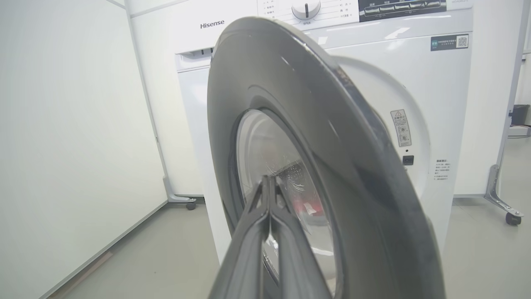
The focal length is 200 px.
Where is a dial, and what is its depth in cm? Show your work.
Pixel: (307, 13)
Edge pixels: (292, 9), (319, 9)
Size in the image = 319 - 292 = 27 px
True size ≈ 4.9 cm
Depth = focal length * true size / size in the image = 200 * 4.9 / 27 = 36.3 cm
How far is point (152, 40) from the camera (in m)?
0.979
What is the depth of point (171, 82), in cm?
102.6
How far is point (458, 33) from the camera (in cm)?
33.1
